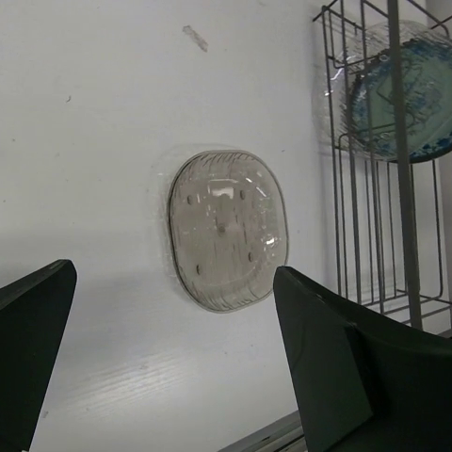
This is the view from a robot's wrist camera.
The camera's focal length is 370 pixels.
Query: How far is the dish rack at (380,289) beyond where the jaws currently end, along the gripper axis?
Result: 0.175 meters
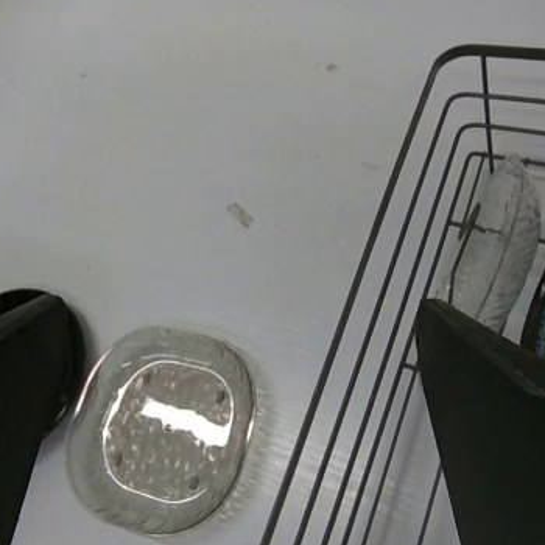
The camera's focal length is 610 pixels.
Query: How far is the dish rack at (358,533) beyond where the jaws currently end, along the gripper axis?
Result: 0.020 meters
